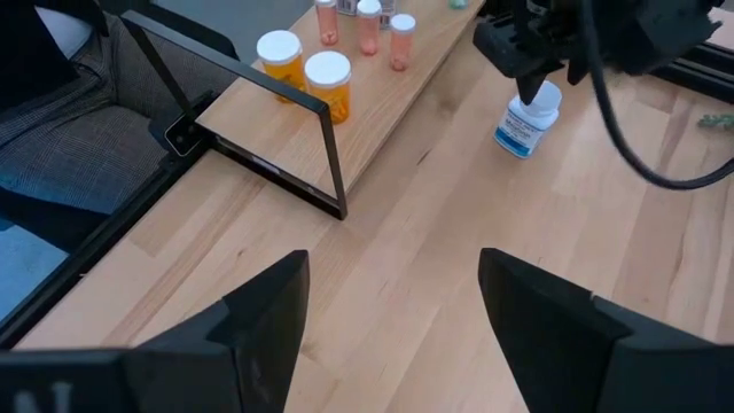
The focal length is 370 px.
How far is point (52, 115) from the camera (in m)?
0.509
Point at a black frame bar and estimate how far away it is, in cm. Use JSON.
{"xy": [329, 204], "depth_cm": 40.9}
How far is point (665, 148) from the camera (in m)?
0.454
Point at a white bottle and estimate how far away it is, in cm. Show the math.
Location: (529, 121)
Endpoints: (505, 149), (553, 83)
Size in the image = √((553 - 505)² + (149 - 83)²) = 82 px
Actual size ≈ 8.8 cm
Depth = focal length × actual size / size in the image = 370 × 8.8 / 82 = 39.7 cm
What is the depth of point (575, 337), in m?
0.069
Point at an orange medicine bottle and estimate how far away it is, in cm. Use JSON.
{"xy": [404, 21], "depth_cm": 40.6}
